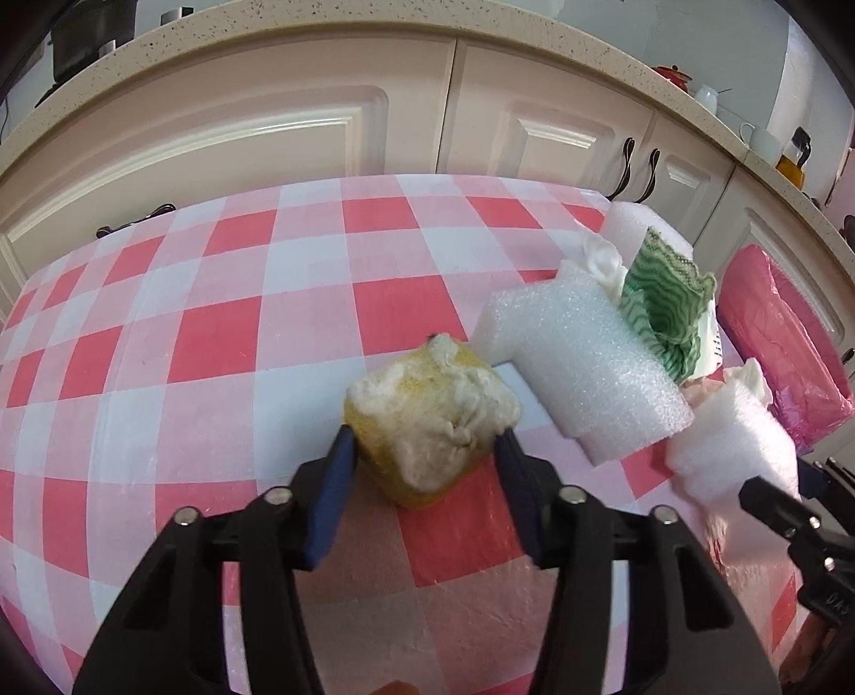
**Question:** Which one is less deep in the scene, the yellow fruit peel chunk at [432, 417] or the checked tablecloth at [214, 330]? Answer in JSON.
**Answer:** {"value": "yellow fruit peel chunk"}

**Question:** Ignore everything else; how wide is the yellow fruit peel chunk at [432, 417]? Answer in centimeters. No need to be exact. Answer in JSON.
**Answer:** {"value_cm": 6}

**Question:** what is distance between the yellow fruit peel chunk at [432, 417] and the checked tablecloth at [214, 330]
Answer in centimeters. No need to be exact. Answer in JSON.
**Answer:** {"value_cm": 14}

